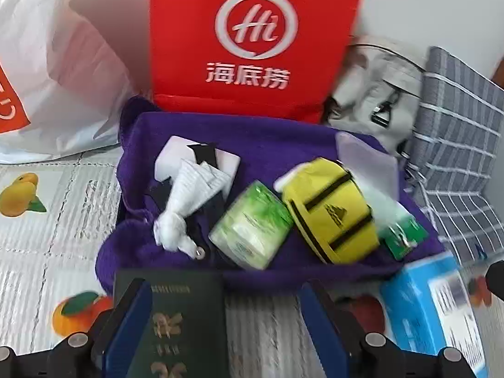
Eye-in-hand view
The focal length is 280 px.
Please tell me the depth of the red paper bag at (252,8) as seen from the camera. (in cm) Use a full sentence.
The red paper bag at (252,8) lies at roughly 23.5cm from the camera.
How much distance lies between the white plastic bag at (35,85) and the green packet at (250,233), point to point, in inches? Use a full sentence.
Measured in 3D, the distance from the white plastic bag at (35,85) to the green packet at (250,233) is 9.5in.
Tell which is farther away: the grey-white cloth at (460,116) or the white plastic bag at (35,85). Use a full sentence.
Of the grey-white cloth at (460,116) and the white plastic bag at (35,85), the one farther from the camera is the grey-white cloth.
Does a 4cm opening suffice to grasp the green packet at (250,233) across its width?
no
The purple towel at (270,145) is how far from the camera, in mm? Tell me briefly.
The purple towel at (270,145) is at a depth of 358mm.
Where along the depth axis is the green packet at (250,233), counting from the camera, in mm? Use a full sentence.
The estimated depth of the green packet at (250,233) from the camera is 253mm.
